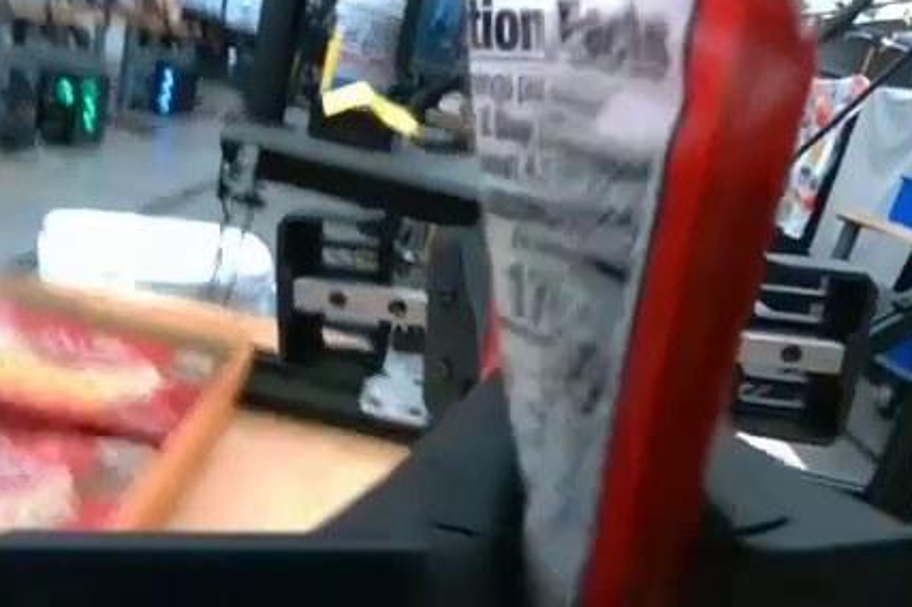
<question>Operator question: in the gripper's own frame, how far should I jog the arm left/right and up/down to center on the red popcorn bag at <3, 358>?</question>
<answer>Left by 28.9 cm, down by 11.7 cm</answer>
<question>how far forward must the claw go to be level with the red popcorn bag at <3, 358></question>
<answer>24.9 cm</answer>
